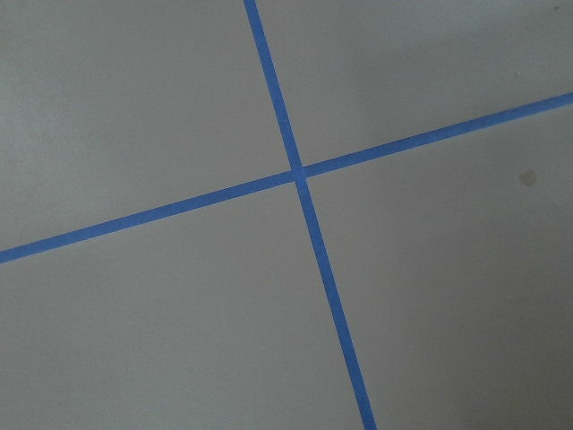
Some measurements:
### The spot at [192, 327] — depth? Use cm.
35.2 centimetres

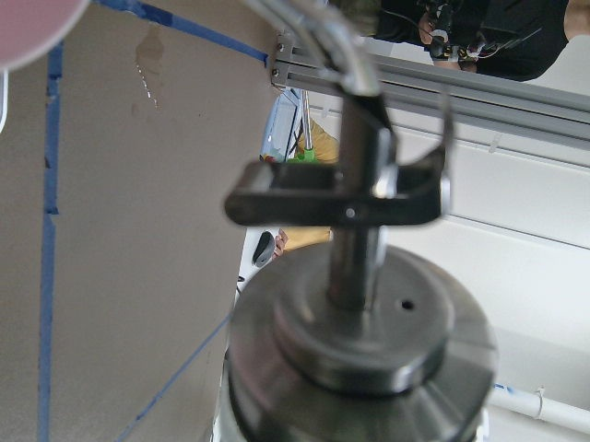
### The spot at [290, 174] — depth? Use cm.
14.1 centimetres

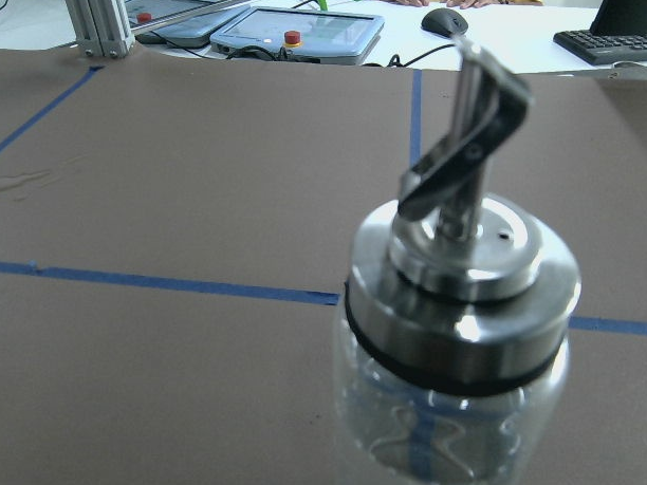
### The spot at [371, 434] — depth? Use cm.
14.5 centimetres

